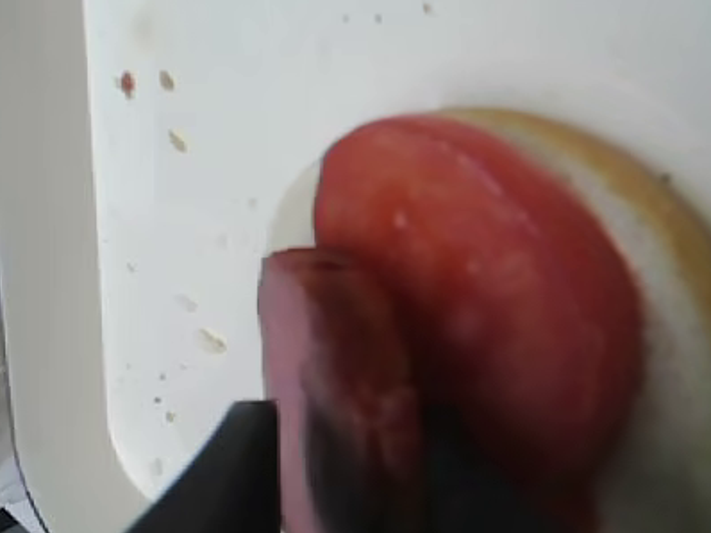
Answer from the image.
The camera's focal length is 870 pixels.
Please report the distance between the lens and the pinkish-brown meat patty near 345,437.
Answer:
0.106 m
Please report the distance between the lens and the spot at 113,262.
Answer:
0.230 m
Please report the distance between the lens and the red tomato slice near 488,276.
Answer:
0.117 m
